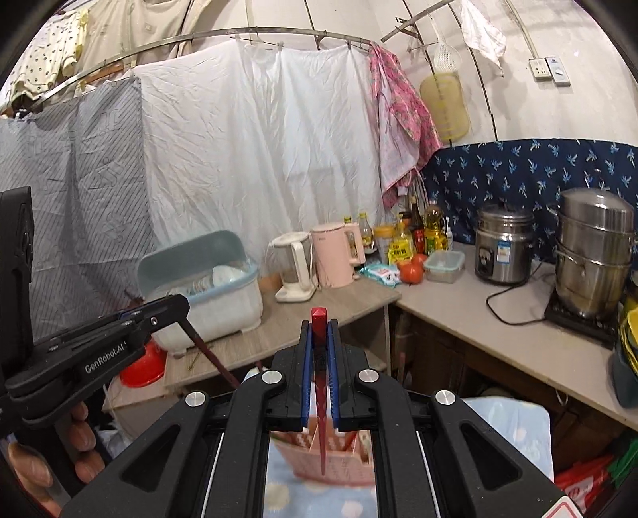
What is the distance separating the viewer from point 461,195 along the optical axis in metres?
1.071

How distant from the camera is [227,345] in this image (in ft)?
2.303

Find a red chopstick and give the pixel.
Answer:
[321, 418]

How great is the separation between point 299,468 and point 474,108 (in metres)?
1.474

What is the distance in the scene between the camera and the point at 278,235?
3.280ft

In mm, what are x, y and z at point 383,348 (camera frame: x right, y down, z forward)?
(258, 332, 964)

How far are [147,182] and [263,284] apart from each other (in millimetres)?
640

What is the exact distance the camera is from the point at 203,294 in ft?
2.082

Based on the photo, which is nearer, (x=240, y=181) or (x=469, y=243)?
(x=240, y=181)

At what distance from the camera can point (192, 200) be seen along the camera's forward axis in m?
0.809

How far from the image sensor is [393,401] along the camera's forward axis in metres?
0.067

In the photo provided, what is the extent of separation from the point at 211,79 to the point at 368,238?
98.6 centimetres

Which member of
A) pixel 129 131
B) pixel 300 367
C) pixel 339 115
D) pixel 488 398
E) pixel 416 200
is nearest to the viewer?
pixel 300 367

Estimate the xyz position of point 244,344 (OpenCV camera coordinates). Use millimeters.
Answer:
(-229, 229, 695)

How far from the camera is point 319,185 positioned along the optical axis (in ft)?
3.445

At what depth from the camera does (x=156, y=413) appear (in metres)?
0.590

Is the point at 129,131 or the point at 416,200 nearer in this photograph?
the point at 129,131

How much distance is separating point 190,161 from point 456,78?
130.7 cm
